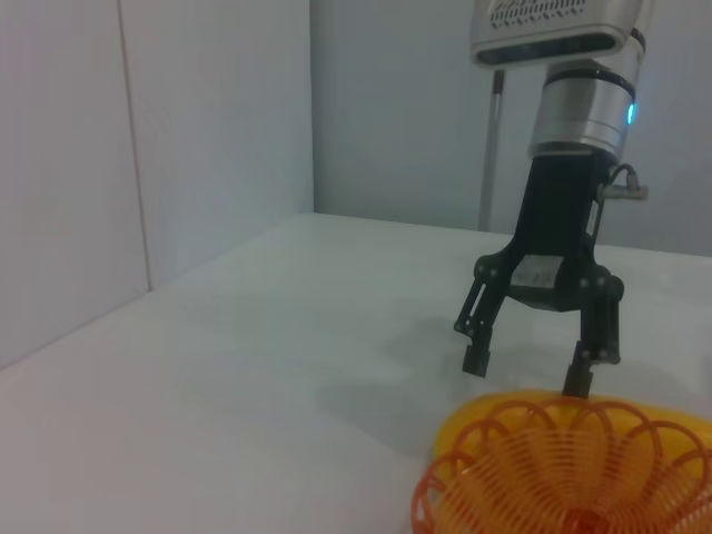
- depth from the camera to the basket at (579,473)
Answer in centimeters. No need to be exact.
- The camera is 35 cm from the basket at (579,473).
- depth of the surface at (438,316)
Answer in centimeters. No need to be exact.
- The camera is 60 cm from the surface at (438,316).
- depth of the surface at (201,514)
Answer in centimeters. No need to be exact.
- The camera is 36 cm from the surface at (201,514).
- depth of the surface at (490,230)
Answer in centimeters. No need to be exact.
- The camera is 88 cm from the surface at (490,230).
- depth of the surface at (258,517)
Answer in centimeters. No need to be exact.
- The camera is 35 cm from the surface at (258,517).
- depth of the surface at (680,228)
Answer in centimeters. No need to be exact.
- The camera is 80 cm from the surface at (680,228).
